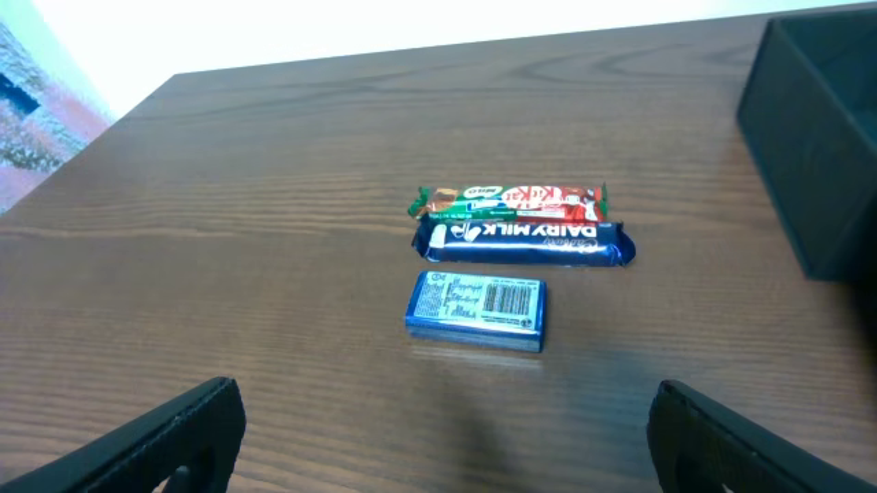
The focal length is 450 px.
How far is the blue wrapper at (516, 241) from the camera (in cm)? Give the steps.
Real size ≈ 14.1 cm
Edge pixels: (414, 238), (633, 246)
Size in the image = √((633 − 414)² + (246 − 238)²) = 219 px
Distance = focal length × real size / size in the image = 450 × 14.1 / 219 = 29.0 cm
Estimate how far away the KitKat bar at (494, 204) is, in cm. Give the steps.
Real size ≈ 13.8 cm
Edge pixels: (411, 205), (606, 203)
Size in the image = √((606 − 411)² + (205 − 203)²) = 195 px
Distance = focal length × real size / size in the image = 450 × 13.8 / 195 = 31.8 cm
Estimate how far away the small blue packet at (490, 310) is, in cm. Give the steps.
Real size ≈ 7.6 cm
Edge pixels: (408, 303), (543, 316)
Size in the image = √((543 − 408)² + (316 − 303)²) = 136 px
Distance = focal length × real size / size in the image = 450 × 7.6 / 136 = 25.1 cm
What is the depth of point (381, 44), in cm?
59.7
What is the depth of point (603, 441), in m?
0.212
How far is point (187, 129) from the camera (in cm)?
52.3
